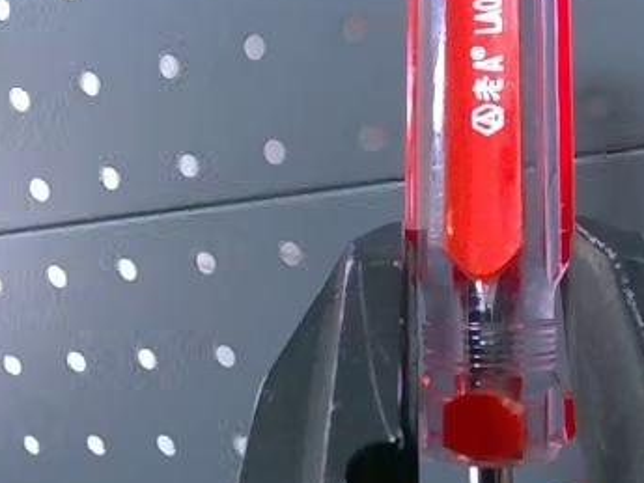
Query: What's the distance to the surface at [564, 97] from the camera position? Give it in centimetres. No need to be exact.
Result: around 9 cm
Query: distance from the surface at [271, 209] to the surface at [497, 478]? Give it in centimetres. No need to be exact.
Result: around 10 cm
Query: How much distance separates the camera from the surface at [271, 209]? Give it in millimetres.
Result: around 182 mm
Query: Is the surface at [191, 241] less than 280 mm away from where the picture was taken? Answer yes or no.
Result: yes
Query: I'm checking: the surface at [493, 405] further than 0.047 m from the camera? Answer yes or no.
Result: yes
